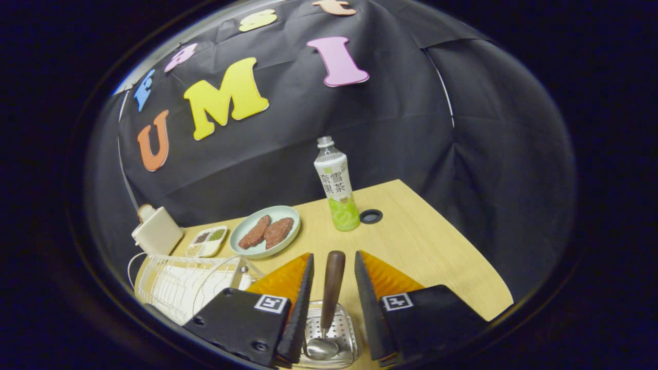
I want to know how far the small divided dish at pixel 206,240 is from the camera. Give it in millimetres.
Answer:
393 mm
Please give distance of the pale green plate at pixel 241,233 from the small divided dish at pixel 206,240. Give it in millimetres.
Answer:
165 mm
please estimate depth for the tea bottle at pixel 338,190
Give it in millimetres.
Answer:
283 mm
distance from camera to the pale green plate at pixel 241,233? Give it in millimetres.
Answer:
395 mm
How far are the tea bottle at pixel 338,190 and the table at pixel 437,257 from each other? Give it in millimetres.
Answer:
215 mm
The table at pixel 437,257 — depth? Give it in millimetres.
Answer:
203 mm
